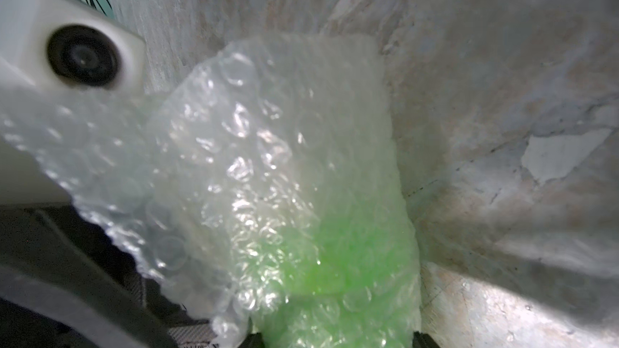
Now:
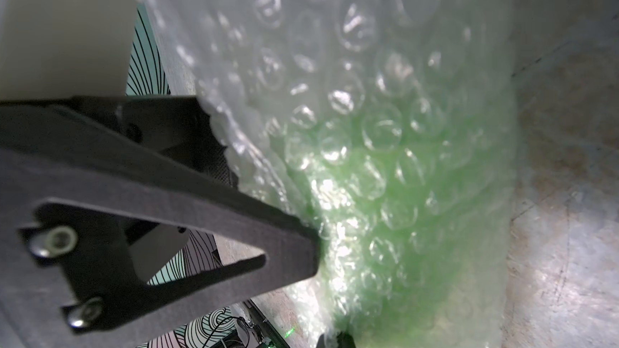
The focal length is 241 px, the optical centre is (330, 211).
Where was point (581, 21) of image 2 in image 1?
[440, 168]
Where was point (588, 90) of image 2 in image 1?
[455, 213]
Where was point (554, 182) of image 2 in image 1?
[450, 274]
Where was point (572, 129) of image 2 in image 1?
[452, 237]
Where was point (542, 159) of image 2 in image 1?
[439, 256]
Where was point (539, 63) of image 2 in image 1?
[422, 190]
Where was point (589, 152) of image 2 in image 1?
[466, 255]
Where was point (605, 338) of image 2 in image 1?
out of view
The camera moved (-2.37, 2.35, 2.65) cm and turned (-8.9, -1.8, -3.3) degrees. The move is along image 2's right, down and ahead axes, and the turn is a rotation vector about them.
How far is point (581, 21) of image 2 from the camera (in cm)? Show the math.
Same point in image 1: (440, 168)
Lens distortion: small, but non-square pixels can throw off triangulation
Depth ≈ 7.2 cm
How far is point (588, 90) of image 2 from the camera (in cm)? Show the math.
Same point in image 1: (455, 213)
Lens distortion: small, but non-square pixels can throw off triangulation
Depth ≈ 7.6 cm
